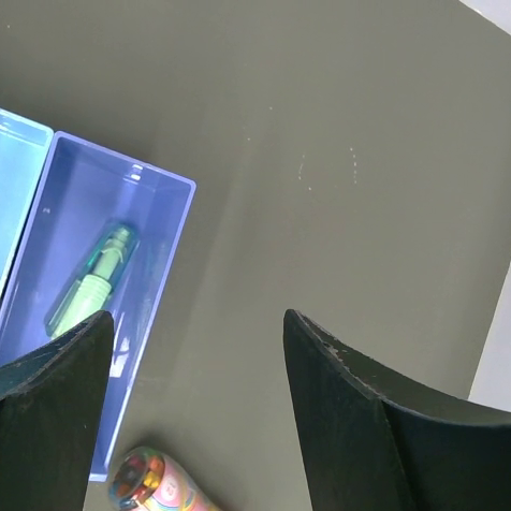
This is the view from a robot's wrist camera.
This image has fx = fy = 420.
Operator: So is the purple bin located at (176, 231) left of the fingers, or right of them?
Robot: left
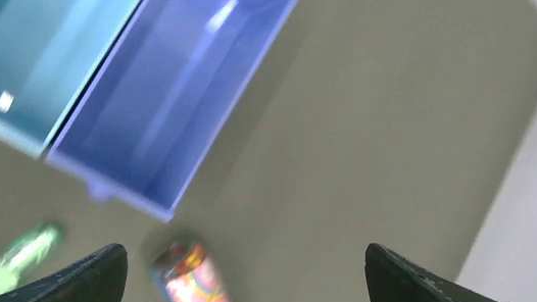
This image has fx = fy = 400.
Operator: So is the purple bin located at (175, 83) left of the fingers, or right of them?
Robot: left
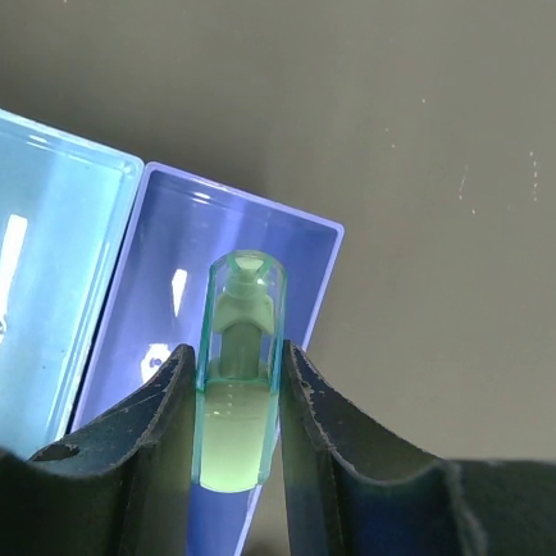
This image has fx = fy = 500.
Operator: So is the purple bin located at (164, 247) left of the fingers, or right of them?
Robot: left
